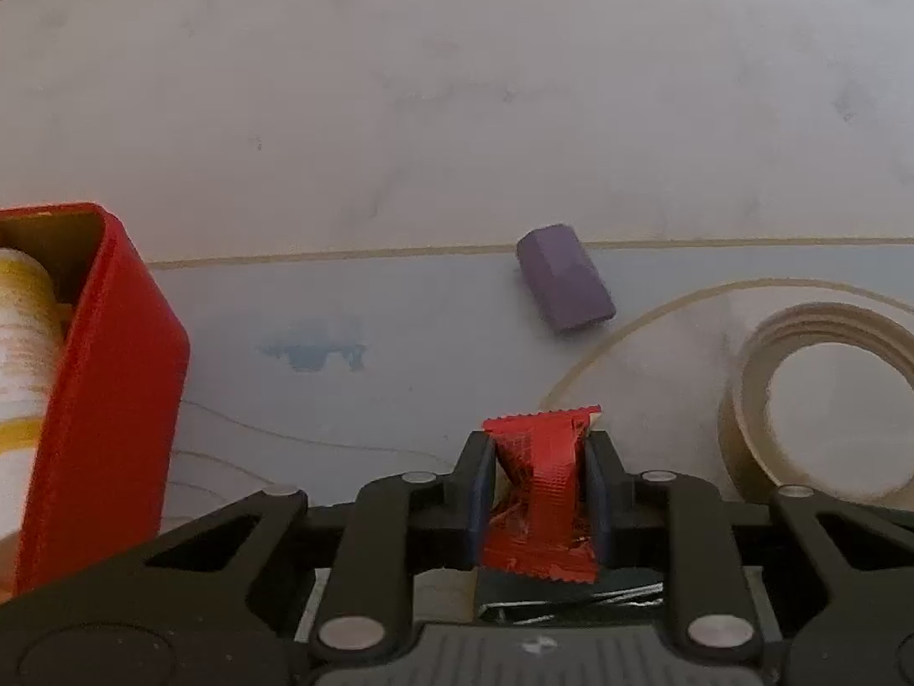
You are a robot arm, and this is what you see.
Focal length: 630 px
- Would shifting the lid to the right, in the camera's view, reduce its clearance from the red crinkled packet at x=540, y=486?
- No.
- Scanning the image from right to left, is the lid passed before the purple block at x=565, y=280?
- Yes.
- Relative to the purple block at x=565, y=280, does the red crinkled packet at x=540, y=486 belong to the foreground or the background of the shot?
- The foreground.
